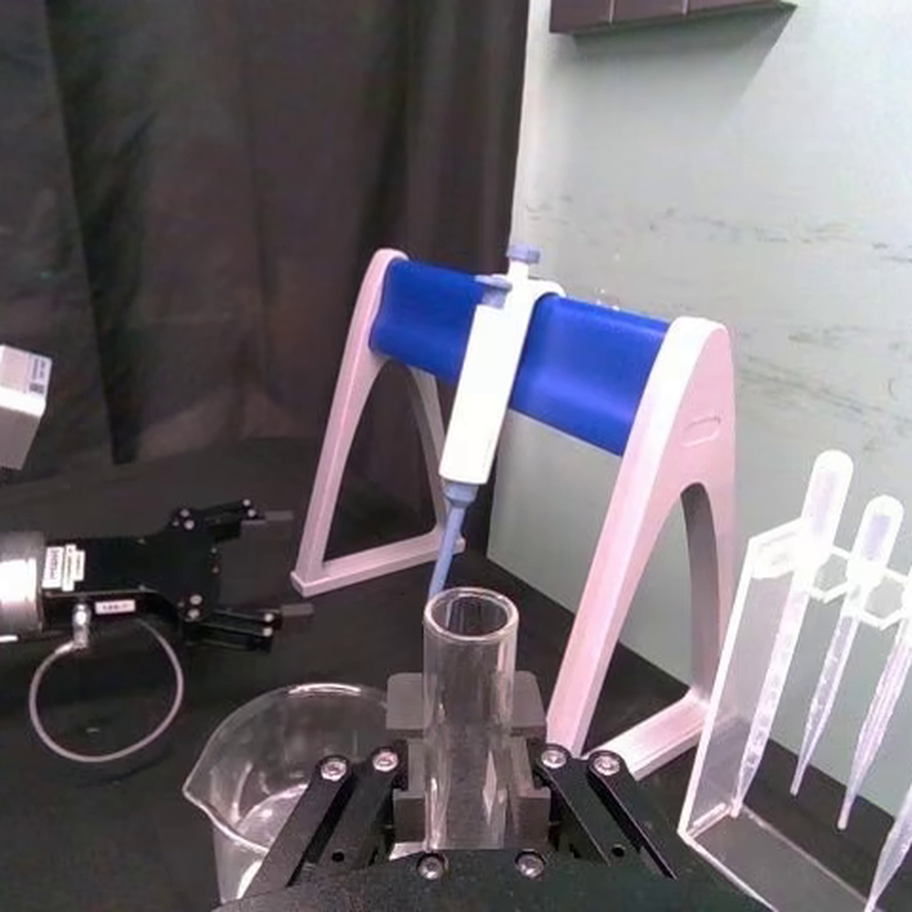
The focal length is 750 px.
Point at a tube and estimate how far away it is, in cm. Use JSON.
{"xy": [475, 711], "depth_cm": 13.8}
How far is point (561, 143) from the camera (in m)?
0.876
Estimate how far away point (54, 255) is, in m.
0.742
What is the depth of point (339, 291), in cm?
92.8
